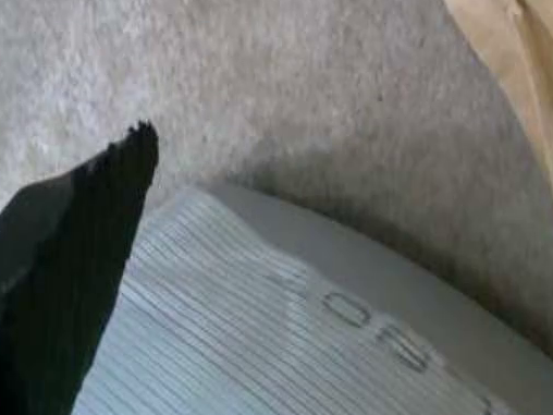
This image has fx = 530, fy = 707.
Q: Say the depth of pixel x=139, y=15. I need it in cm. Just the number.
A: 35.5
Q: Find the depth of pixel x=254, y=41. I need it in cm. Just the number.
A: 30.3
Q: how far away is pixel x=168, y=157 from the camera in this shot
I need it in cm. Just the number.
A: 38.4
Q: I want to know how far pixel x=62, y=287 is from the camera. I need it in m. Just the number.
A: 0.092
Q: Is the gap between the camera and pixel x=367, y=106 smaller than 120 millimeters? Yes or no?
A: no
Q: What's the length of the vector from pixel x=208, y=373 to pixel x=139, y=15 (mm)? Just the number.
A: 218
